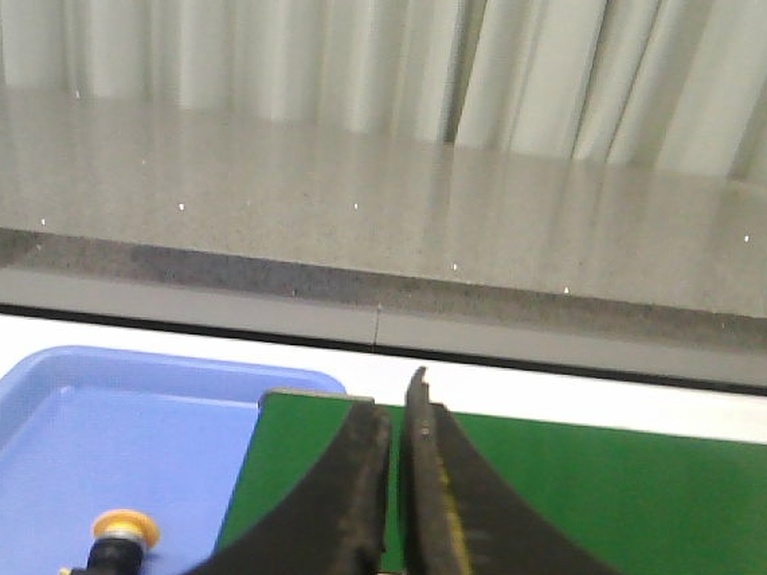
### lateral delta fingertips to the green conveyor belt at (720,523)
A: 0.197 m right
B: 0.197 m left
A

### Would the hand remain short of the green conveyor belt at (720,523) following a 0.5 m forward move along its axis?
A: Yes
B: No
B

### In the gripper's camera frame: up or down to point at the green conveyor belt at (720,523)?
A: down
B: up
A

